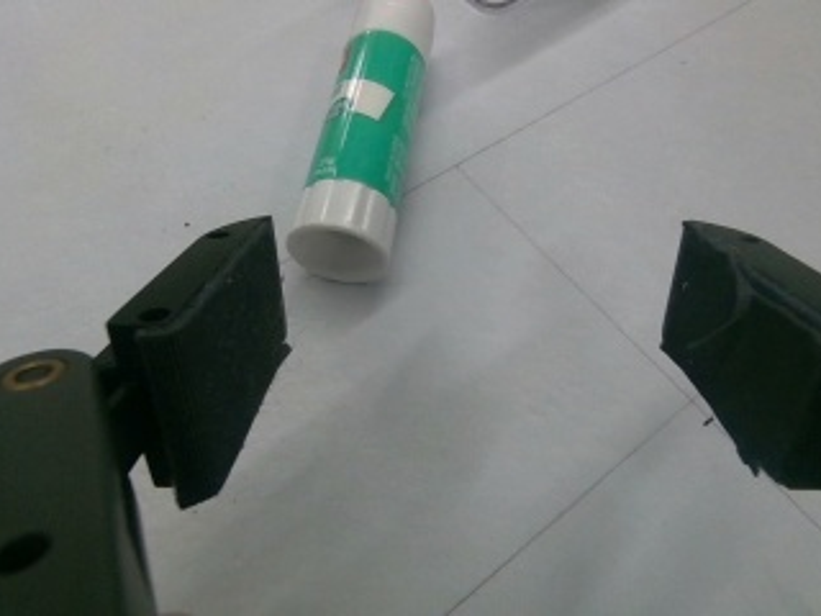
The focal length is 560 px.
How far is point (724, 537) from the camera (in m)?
0.119
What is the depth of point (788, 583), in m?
0.114
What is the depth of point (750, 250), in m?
0.091
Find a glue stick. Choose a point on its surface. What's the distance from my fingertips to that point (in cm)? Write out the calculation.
Where the fingertips would meet: at (463, 284), depth ≈ 10.8 cm
Glue stick: at (363, 137), depth ≈ 14.0 cm
Forward = object depth - fingertip depth = 14.0 - 10.8 = 3.2 cm
Right of the fingertips ≈ -2.4 cm
Down from the fingertips ≈ -3.8 cm
Straight-line distance = sqrt(forward^2 + right^2 + down^2) = sqrt(3.2^2 + (-2.4)^2 + (-3.8)^2) = 5.5 cm
